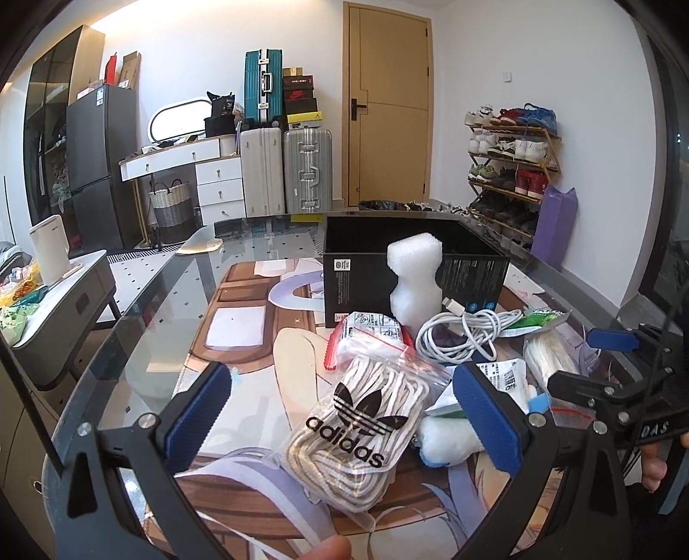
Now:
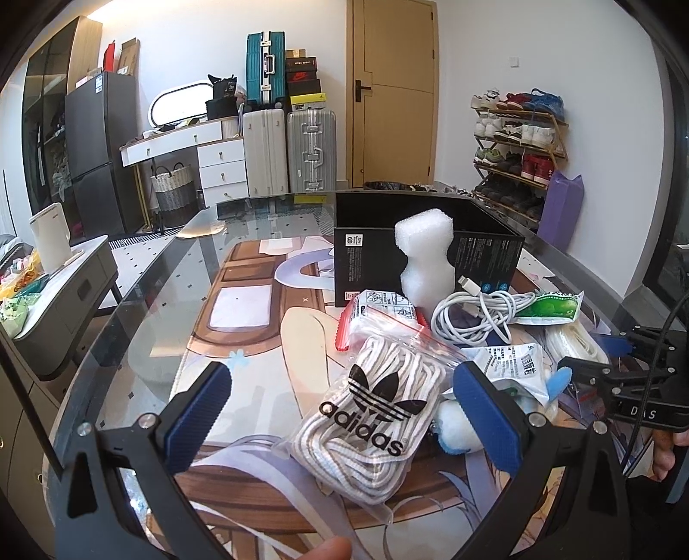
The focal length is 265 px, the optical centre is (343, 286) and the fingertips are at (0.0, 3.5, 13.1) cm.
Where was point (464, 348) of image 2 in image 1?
[449, 366]
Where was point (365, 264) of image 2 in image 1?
[353, 288]
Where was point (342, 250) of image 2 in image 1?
[331, 275]
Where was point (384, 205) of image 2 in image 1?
[372, 230]
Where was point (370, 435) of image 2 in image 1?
[353, 448]
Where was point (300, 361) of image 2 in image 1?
[291, 380]
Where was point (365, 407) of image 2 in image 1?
[348, 422]
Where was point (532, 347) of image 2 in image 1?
[515, 363]
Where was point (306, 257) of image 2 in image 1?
[299, 279]
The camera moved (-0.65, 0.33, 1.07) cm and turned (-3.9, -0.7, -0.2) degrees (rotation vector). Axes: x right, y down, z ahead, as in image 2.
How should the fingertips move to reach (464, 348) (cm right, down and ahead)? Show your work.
In image 1: (449, 366)
Lens distortion: too large to triangulate
Depth by eye ≈ 17.5 cm
Right of the camera ≈ 8.9 cm
Down from the camera ≈ 4.5 cm
From the fingertips = (right, down, depth) − fingertips = (8.9, 4.5, 17.5) − (0.0, 3.5, 13.1) = (8.9, 1.0, 4.4) cm
Between the fingers? no
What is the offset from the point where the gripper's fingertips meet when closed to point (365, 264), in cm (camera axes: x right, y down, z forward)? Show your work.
In image 1: (353, 288)
Lens distortion: small
Without the rotation = (353, 288) rotated by (3.9, 0.7, 0.2) degrees = (356, 270)
Parallax in x = 356 − 365 = -9 px, too small to triangulate
Depth by eye ≈ 21.0 cm
Right of the camera = (x − centre x) × depth ÷ focal length = (365 − 343) × 21.0 ÷ 265 = 1.7 cm
Down from the camera = (y − centre y) × depth ÷ focal length = (264 − 286) × 21.0 ÷ 265 = -1.7 cm
From the fingertips = (right, down, depth) − fingertips = (1.7, -1.7, 21.0) − (0.0, 3.5, 13.1) = (1.7, -5.2, 7.9) cm
Between the fingers? no
